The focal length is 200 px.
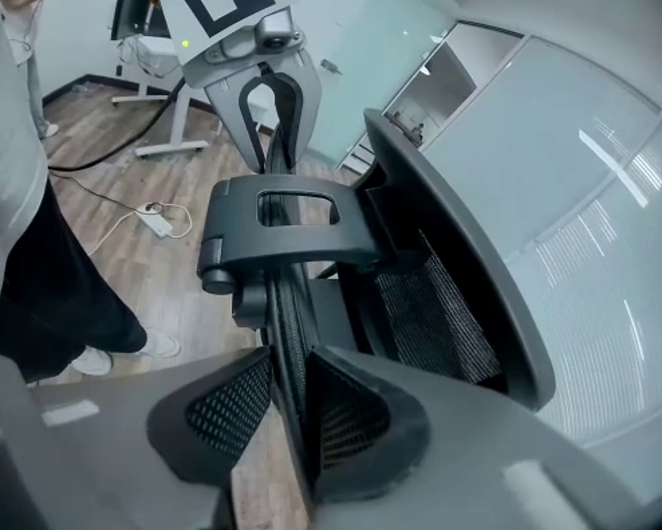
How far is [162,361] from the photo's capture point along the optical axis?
27.55 inches

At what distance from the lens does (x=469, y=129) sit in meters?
1.266

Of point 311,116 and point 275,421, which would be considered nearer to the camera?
point 311,116

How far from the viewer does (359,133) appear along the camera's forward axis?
238.6cm

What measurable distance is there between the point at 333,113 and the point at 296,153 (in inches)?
99.47

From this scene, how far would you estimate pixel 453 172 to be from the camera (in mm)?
1371

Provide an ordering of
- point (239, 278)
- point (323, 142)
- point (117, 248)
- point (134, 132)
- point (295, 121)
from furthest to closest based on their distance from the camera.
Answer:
1. point (323, 142)
2. point (134, 132)
3. point (117, 248)
4. point (295, 121)
5. point (239, 278)

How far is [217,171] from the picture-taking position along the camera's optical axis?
143.1 cm

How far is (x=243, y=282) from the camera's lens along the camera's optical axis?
0.111 m

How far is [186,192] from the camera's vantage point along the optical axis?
1158 millimetres

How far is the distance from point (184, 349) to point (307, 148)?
8.501ft

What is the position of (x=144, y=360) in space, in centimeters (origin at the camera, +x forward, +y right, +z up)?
(64.3, -82.4, -45.7)

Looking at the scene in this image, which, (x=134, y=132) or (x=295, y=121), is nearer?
(x=295, y=121)

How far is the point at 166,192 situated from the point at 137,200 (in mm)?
213

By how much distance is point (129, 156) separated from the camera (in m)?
0.935

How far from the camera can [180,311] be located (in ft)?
2.784

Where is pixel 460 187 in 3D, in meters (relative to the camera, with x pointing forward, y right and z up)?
(1.321, 0.948, 0.539)

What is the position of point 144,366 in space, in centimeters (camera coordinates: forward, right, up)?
(63.1, -81.6, -48.5)

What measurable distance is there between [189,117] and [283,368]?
258.1 centimetres

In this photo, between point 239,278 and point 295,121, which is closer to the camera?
point 239,278

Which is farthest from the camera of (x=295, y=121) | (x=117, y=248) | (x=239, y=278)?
(x=117, y=248)

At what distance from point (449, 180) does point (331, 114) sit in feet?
5.249

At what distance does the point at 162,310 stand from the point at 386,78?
296.5 cm
